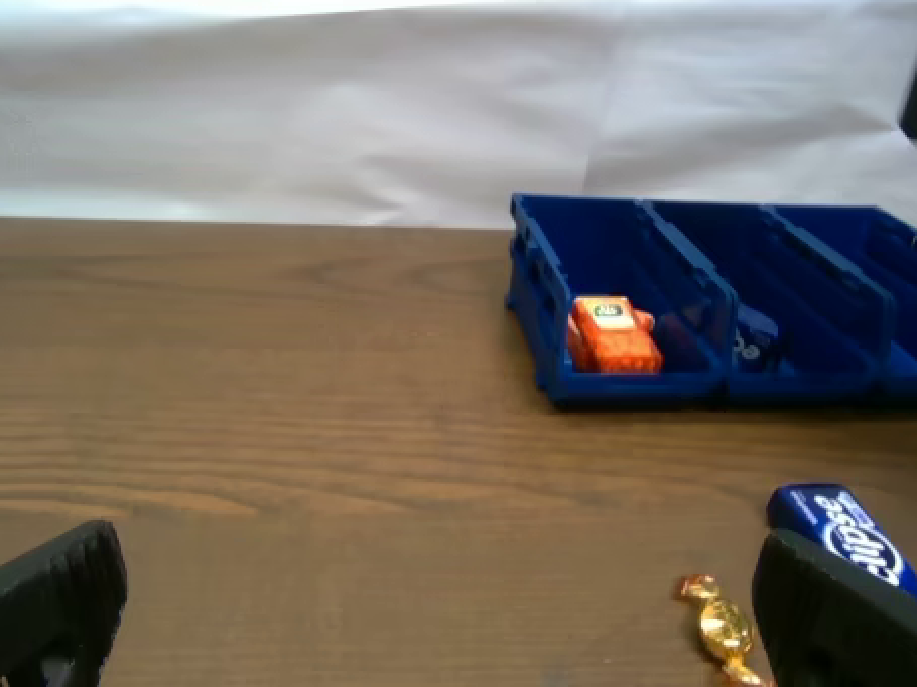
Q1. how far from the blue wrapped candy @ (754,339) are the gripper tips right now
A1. About 400 mm

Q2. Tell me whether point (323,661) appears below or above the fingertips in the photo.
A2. Below

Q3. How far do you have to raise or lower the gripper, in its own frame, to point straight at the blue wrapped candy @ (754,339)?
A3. Down 126 mm

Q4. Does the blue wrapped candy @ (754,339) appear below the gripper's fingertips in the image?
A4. No

